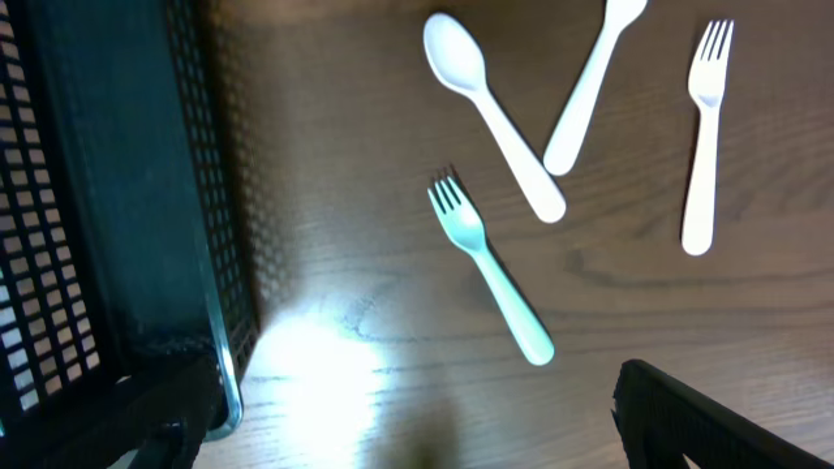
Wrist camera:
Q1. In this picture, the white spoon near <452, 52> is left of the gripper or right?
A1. Right

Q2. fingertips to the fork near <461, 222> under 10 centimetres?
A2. Nope

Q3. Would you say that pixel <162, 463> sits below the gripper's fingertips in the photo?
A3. Yep

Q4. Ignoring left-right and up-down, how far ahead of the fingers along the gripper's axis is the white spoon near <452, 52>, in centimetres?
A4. Roughly 22.7 centimetres

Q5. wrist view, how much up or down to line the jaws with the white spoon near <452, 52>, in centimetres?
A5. Up by 6.4 centimetres

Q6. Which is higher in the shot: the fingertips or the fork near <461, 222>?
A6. The fork near <461, 222>

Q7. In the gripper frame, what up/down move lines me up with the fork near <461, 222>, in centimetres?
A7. Down by 4.5 centimetres

